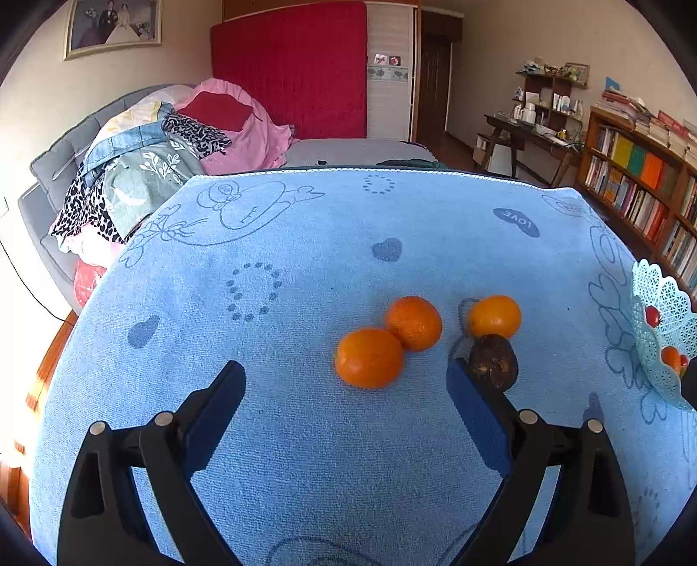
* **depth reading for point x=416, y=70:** 92.2 in
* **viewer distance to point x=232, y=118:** 50.4 in
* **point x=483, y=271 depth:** 9.3 in
